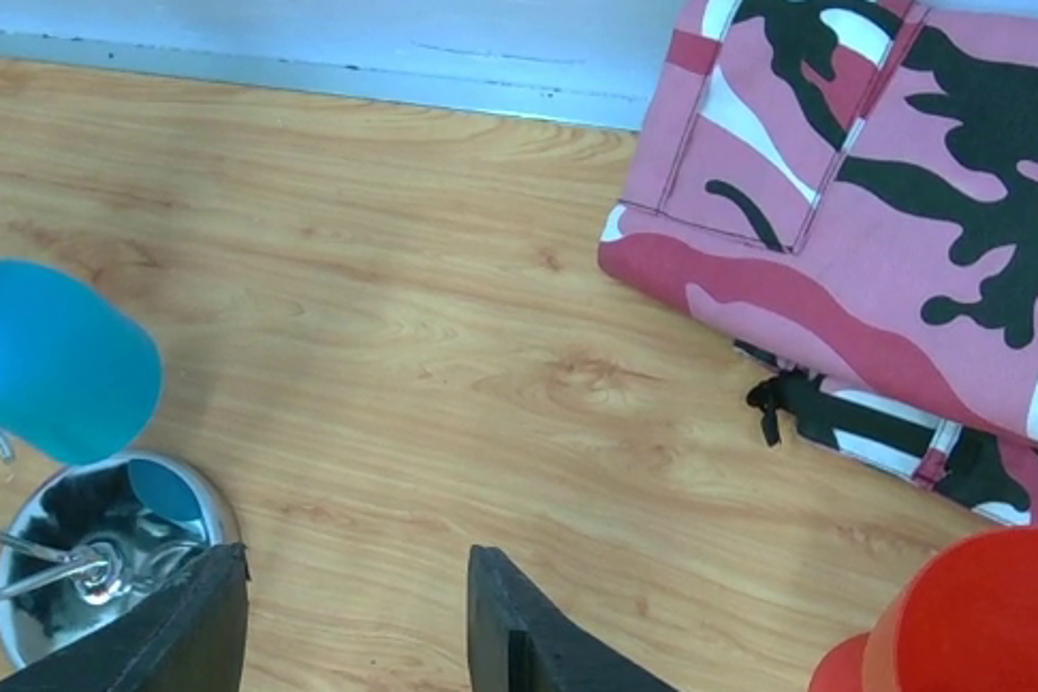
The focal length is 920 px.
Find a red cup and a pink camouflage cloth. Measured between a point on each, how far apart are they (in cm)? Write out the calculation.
Red cup: pixel (1036, 628), depth ≈ 25.6 cm
Pink camouflage cloth: pixel (962, 201), depth ≈ 37.9 cm
Gap across the image ≈ 16.3 cm
Depth gap = 37.9 - 25.6 = 12.3 cm
Distance = √(gap across the image² + depth gap²) = √(16.3² + 12.3²) = 20.4 cm
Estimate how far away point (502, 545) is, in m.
0.466
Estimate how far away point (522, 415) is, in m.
0.486
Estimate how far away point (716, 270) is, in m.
0.436
